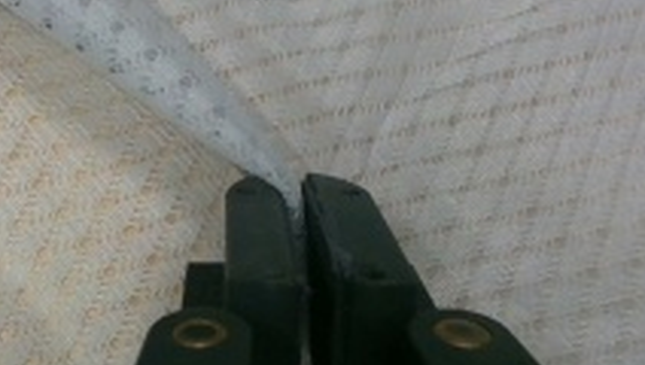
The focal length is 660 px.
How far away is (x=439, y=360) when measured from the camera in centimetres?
7.0

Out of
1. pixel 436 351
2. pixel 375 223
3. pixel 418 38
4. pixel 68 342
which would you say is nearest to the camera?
pixel 436 351

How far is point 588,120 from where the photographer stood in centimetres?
15.0

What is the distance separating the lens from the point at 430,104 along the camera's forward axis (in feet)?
0.482

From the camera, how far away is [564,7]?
15.5cm

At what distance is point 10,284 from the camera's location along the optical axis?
122 mm

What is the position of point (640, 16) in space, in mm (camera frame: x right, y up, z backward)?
(69, 36, -156)

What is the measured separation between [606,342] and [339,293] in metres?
0.081

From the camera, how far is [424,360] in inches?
2.78

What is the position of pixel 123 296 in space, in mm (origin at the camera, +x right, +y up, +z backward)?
(-33, -19, -107)

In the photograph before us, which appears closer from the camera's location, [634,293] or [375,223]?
[375,223]

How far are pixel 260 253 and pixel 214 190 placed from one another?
0.035 meters

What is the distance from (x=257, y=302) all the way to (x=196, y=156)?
0.048m

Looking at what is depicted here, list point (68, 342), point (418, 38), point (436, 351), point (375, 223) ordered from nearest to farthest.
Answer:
point (436, 351) < point (375, 223) < point (68, 342) < point (418, 38)

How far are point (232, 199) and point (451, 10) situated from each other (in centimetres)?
7.6

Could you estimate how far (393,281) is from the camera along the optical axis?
80mm

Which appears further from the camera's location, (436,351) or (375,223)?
(375,223)

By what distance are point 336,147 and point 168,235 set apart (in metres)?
0.045

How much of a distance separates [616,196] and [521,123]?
0.024 metres

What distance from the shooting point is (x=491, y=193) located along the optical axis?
0.472 ft

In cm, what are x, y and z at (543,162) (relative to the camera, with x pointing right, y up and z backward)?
(4.6, 0.4, -14.6)

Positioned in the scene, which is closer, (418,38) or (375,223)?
(375,223)

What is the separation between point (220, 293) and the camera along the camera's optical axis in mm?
87
